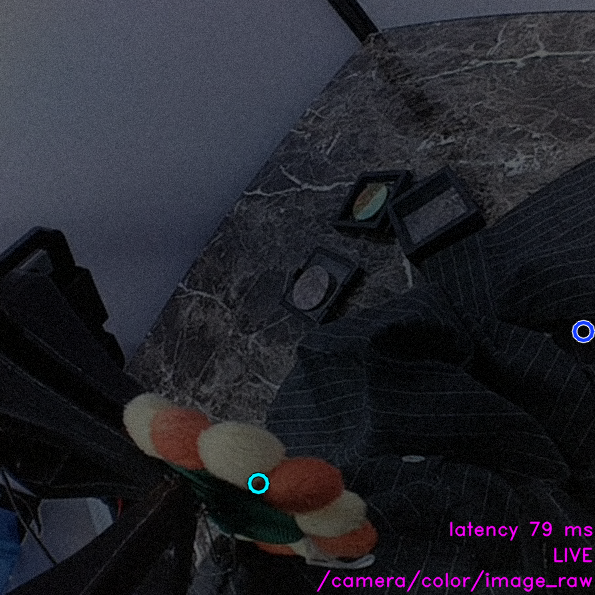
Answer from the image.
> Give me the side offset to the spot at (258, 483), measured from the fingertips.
Left by 2.1 cm
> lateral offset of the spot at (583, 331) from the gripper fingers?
Right by 13.9 cm
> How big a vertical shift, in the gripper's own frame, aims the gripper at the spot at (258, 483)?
Up by 1.1 cm
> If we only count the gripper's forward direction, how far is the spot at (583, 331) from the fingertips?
~15.8 cm
